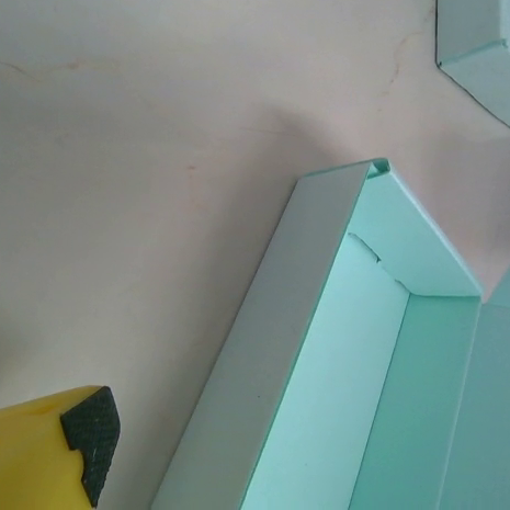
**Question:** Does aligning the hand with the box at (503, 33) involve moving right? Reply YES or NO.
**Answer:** YES

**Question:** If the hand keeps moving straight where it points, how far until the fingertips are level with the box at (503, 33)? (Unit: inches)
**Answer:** 7.8

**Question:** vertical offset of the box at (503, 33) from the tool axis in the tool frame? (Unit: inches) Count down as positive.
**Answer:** -3.0

